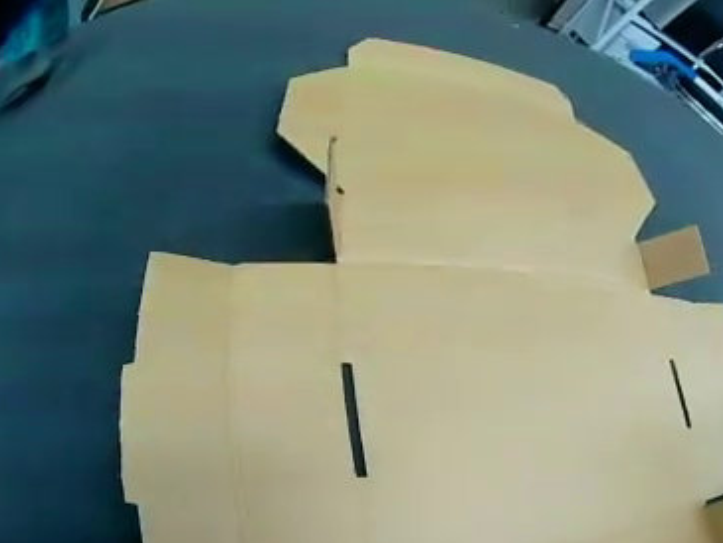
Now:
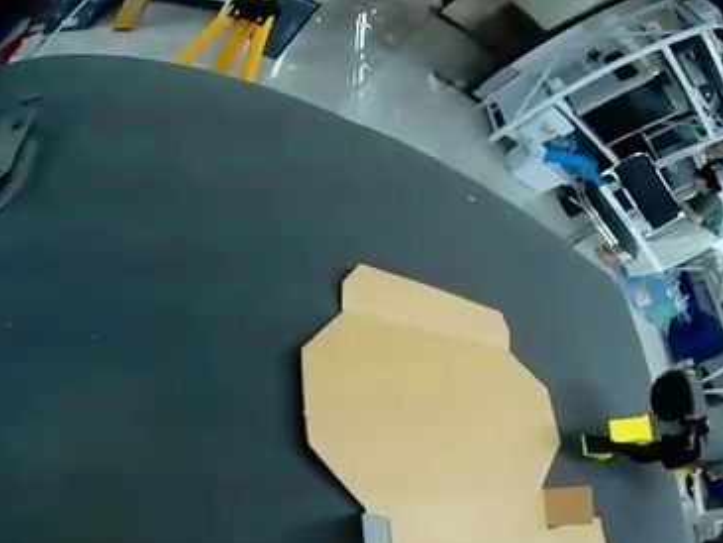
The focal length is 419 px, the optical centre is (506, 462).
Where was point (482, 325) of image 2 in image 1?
[533, 90]
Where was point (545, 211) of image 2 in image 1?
hidden
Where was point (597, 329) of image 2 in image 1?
[699, 150]
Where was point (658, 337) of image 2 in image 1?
out of view
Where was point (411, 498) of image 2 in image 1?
[419, 195]
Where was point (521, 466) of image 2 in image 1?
[601, 210]
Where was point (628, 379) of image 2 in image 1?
out of view
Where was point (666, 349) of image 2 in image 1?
out of view
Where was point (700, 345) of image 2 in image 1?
out of view
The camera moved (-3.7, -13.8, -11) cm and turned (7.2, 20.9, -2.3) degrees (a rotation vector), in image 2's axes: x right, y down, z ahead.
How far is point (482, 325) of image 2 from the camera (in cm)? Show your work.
Same point in image 1: (533, 90)
Lens distortion: too large to triangulate
Depth ≈ 37.6 cm
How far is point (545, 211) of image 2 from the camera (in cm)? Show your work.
Same point in image 1: hidden, so can't triangulate
Depth ≈ 258.4 cm
